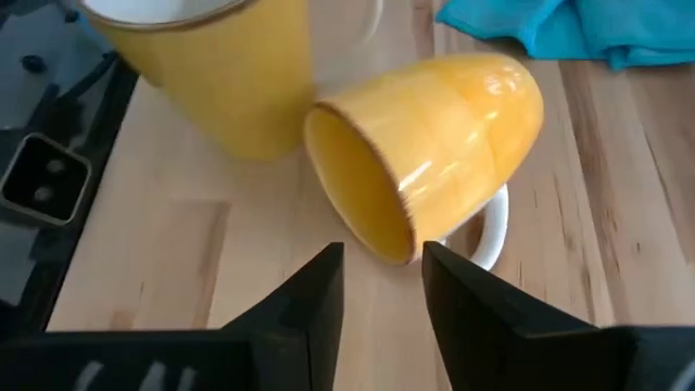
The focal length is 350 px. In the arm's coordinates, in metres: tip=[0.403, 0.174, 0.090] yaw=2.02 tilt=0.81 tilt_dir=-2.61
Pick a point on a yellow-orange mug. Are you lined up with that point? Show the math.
Yellow-orange mug: pixel (436, 129)
Where the gripper would land if lowered straight down: (389, 303)
Error right in the image ≈ 0.021 m
Error up in the image ≈ 0.053 m
Image right, in the arm's axes = (cos(yaw), sin(yaw)) = (cos(2.02), sin(2.02)) = (-0.434, 0.901)
Image up, in the arm's axes = (-sin(yaw), cos(yaw)) = (-0.901, -0.434)
Move = error right * image right + error up * image up = 0.021 * (-0.434, 0.901) + 0.053 * (-0.901, -0.434) = (-0.057, -0.004) m
Target = tip + move = (0.403, 0.174) + (-0.057, -0.004) = (0.346, 0.170) m
Length of the move = sqrt((-0.057)^2 + (-0.004)^2) = 0.057 m
Lined up (within 0.02 m)? 0.057 >= 0.02, so no
